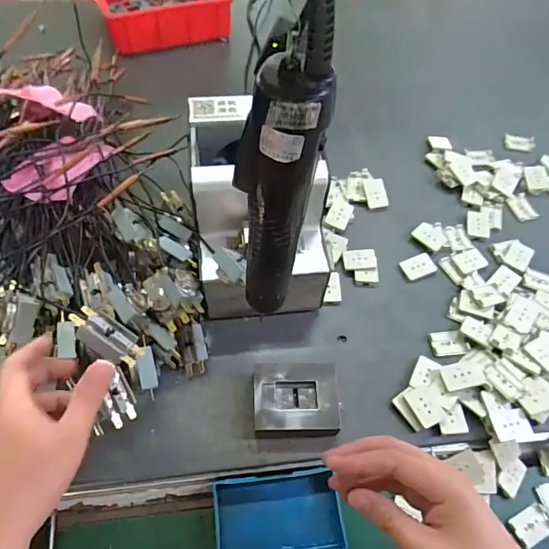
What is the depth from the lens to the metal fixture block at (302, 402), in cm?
43.1
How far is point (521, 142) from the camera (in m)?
0.633
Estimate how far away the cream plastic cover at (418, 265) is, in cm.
52.4
